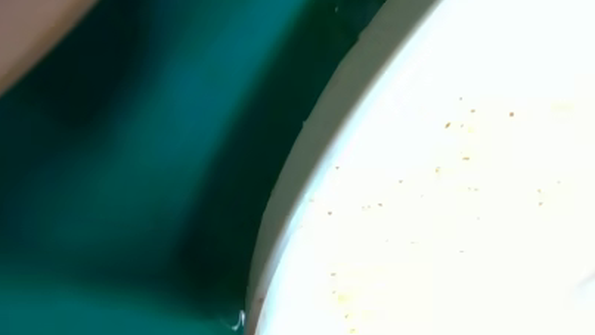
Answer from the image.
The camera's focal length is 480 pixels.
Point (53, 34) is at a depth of 6.1 centimetres.
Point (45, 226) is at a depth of 7.4 centimetres.
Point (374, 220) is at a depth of 9.6 centimetres.
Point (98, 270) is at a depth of 8.2 centimetres.
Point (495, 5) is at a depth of 8.0 centimetres.
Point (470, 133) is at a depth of 9.2 centimetres.
